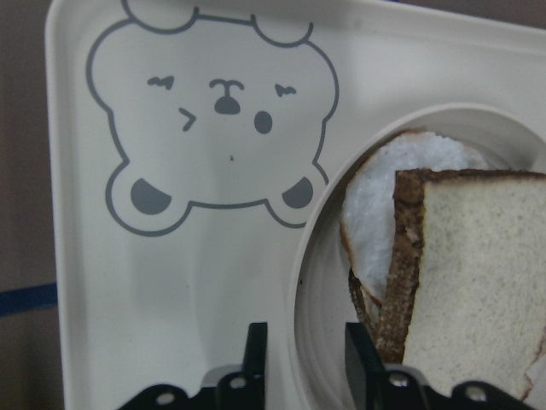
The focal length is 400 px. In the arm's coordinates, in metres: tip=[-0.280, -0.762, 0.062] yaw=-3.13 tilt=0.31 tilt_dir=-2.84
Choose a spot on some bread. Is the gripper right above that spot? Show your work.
Bread: at (463, 312)
Where the gripper would land: (275, 317)
Error right in the picture: about 0.082 m
Error up in the picture: about 0.005 m
Picture right, in the arm's axes = (cos(yaw), sin(yaw)) = (cos(-3.13), sin(-3.13)) = (-1.000, -0.012)
Picture up, in the arm's axes = (-sin(yaw), cos(yaw)) = (0.012, -1.000)
Move = error right * picture right + error up * picture up = 0.082 * (-1.000, -0.012) + 0.005 * (0.012, -1.000) = (-0.082, -0.006) m
Target = tip + move = (-0.280, -0.762) + (-0.082, -0.006) = (-0.362, -0.768) m
Length of the move = sqrt((-0.082)^2 + (-0.006)^2) = 0.082 m
Lined up (within 0.02 m)? 0.082 >= 0.02, so no
